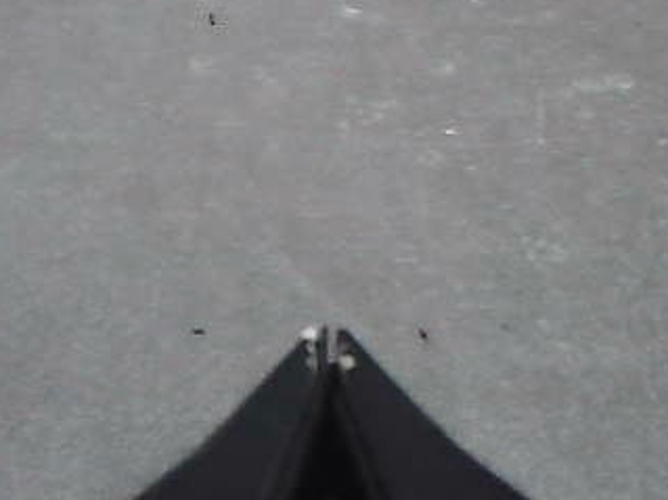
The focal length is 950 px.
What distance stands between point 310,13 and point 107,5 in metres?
0.11

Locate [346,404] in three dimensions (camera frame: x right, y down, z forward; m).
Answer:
(0.001, 0.017, 0.108)

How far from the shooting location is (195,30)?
483 mm

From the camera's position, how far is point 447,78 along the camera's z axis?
458 millimetres

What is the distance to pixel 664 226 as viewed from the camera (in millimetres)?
368

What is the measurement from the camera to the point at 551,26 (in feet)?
1.68

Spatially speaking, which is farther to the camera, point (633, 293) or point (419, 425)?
point (633, 293)

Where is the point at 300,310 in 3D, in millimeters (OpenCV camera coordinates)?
(-11, 20, 318)

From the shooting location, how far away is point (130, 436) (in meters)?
0.27

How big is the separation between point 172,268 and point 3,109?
0.14m

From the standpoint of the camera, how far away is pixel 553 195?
0.38 meters

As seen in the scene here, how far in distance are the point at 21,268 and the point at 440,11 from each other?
0.29 meters

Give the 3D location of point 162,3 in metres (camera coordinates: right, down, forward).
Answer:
(-0.094, -0.135, 0.510)

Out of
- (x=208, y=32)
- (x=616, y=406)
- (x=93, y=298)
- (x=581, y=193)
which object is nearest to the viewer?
(x=616, y=406)

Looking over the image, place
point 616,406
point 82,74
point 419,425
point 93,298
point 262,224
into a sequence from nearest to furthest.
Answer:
point 419,425
point 616,406
point 93,298
point 262,224
point 82,74

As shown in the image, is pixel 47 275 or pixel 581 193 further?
pixel 581 193

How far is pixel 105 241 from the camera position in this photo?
1.121ft

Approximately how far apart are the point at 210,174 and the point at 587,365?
0.16m

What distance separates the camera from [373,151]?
1.310ft

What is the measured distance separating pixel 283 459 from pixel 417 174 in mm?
300

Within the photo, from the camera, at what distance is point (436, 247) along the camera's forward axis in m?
0.35

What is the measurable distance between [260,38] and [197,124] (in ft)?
0.30

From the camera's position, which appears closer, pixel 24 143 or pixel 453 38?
pixel 24 143
